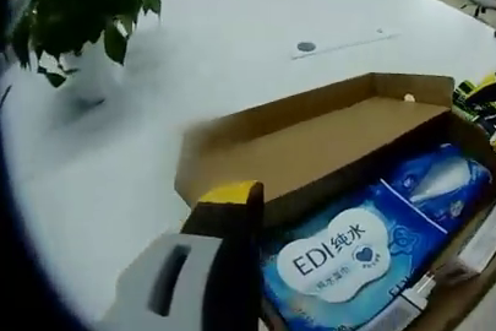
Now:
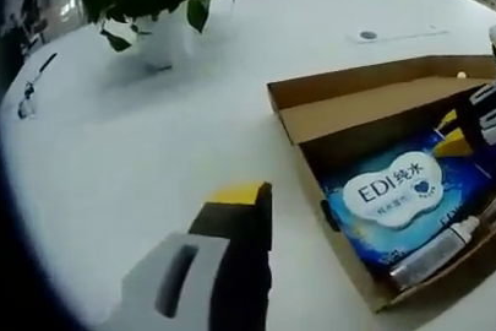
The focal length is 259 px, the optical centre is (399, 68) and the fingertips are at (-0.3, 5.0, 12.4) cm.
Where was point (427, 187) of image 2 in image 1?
[371, 255]
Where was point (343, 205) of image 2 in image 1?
[278, 278]
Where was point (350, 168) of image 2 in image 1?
[282, 233]
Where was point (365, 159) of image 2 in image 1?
[297, 224]
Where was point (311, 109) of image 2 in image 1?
[235, 158]
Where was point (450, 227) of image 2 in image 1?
[401, 295]
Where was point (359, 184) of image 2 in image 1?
[293, 253]
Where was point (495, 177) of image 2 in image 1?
[451, 231]
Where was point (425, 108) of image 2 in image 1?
[367, 154]
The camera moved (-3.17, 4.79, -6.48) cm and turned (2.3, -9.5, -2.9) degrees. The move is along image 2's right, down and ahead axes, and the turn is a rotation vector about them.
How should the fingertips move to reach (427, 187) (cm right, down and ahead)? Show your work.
Same point in image 1: (371, 255)
Lens distortion: too large to triangulate
Depth ≈ 24.3 cm
Right of the camera ≈ 2.9 cm
Down from the camera ≈ 12.2 cm
Offset = (right, down, depth) − fingertips = (2.9, 12.2, 24.3) − (-0.3, 5.0, 12.4) = (3.2, 7.2, 11.9) cm
Between the fingers? no
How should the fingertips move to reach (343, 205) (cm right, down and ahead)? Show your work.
Same point in image 1: (278, 278)
Lens distortion: too large to triangulate
Depth ≈ 21.8 cm
Right of the camera ≈ -5.3 cm
Down from the camera ≈ 13.0 cm
Offset = (right, down, depth) − fingertips = (-5.3, 13.0, 21.8) − (-0.3, 5.0, 12.4) = (-5.0, 8.0, 9.4) cm
Between the fingers? no
